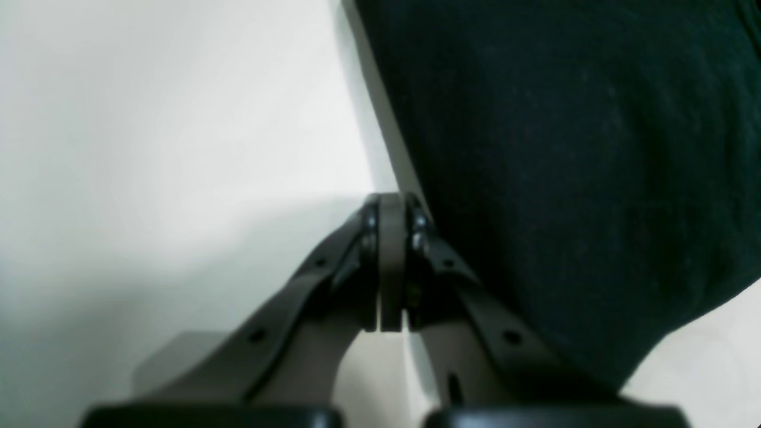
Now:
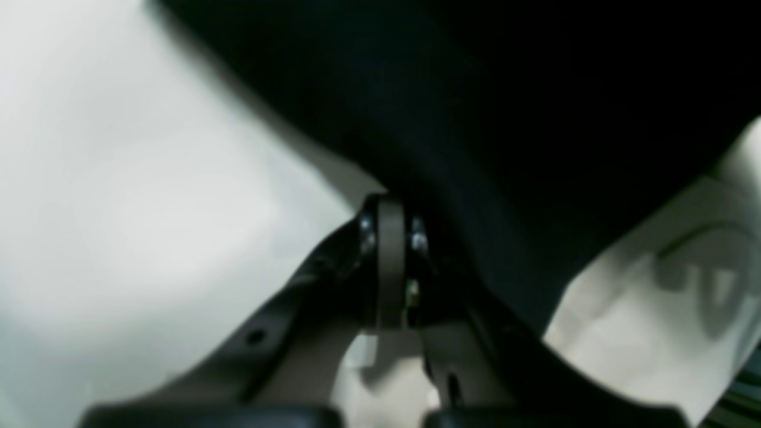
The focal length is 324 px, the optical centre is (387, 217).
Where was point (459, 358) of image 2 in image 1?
on the gripper
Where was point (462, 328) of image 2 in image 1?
on the gripper
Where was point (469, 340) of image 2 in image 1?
on the gripper
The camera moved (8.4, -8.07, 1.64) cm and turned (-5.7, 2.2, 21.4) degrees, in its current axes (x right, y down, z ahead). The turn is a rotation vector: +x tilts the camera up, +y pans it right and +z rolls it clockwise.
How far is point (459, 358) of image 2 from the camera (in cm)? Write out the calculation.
Match in image 1: it moves with the camera, so can't triangulate
Depth by eye ≈ 7.2 cm
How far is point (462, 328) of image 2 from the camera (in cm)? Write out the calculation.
Match in image 1: it moves with the camera, so can't triangulate
Depth by eye ≈ 7.0 cm
